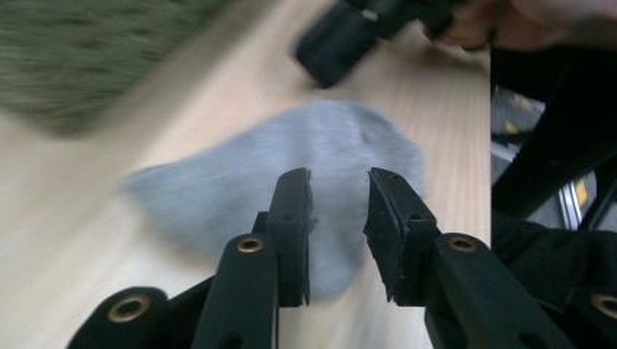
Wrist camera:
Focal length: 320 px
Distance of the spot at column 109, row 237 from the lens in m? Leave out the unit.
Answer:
0.119
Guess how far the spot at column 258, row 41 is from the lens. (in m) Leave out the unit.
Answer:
0.204
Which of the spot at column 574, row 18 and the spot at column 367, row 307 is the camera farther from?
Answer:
spot at column 574, row 18
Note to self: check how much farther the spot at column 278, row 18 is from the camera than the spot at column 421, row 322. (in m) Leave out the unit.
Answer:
0.091
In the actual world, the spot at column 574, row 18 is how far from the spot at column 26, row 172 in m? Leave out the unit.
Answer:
0.292
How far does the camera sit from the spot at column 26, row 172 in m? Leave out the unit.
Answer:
0.125
